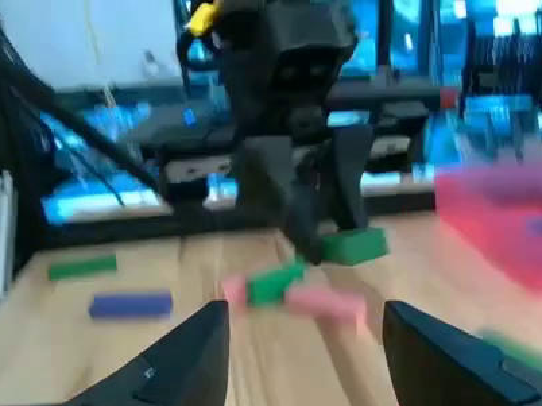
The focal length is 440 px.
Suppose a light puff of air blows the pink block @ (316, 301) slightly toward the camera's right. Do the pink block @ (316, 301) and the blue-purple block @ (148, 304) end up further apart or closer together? further apart
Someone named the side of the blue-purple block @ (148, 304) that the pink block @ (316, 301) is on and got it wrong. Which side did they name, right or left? left
